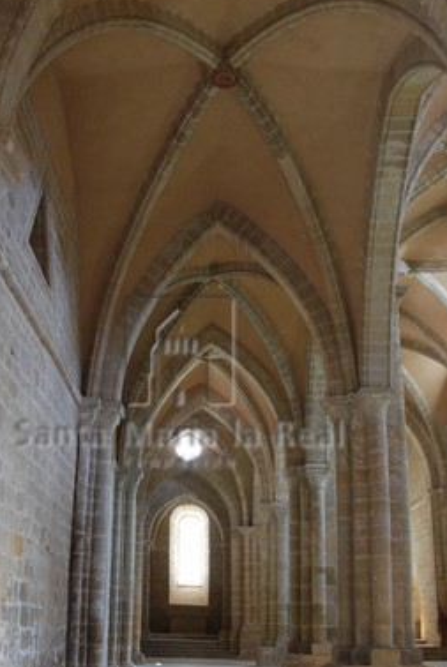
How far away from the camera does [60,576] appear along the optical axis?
12200 mm

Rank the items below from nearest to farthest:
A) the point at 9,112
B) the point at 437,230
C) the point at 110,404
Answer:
the point at 9,112 → the point at 110,404 → the point at 437,230

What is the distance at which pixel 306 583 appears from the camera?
17485 mm

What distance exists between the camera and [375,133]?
40.1 ft

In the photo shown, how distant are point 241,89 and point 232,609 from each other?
23.2 metres

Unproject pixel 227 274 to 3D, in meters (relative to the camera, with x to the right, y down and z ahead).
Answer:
(0.07, -1.19, 17.80)

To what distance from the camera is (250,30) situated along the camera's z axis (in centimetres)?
1119

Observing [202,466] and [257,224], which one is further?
[202,466]

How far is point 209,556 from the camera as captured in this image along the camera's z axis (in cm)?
3632

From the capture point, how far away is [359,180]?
12.8 metres

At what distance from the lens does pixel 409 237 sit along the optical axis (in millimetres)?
17135

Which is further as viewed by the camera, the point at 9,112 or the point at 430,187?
the point at 430,187

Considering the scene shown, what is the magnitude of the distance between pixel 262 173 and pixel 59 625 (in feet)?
24.5

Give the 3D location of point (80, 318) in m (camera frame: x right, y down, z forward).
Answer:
(-2.27, -0.24, 13.77)

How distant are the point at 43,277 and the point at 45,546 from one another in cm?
342

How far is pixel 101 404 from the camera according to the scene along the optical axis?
14.0m

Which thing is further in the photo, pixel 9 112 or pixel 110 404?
pixel 110 404

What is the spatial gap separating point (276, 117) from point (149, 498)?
917 inches

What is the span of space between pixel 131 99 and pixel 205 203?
298cm

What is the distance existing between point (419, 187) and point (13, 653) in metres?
9.68

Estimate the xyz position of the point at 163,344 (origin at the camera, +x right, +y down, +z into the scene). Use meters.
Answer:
(-1.45, 0.28, 20.96)

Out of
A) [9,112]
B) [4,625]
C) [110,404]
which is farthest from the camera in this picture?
[110,404]

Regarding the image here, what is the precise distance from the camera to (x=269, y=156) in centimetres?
1351
